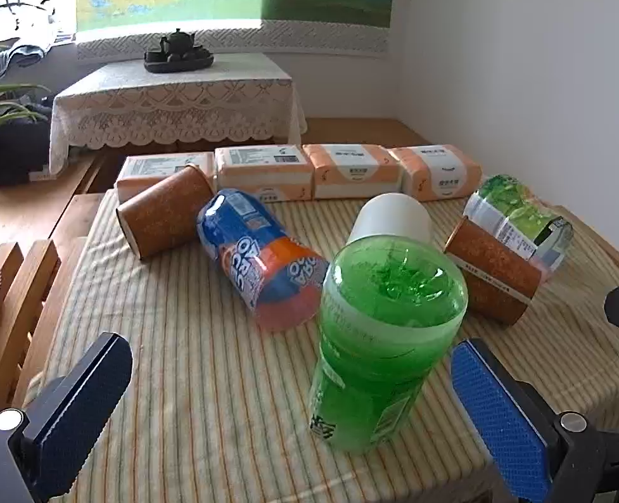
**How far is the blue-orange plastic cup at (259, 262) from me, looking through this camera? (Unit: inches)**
10.6

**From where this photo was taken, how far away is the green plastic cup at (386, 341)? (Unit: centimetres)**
15.1

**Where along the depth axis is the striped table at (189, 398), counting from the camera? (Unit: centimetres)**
23.5

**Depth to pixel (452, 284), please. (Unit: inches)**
6.7

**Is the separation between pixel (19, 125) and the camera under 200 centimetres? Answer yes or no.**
yes

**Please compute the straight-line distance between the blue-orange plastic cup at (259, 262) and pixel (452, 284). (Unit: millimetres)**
141

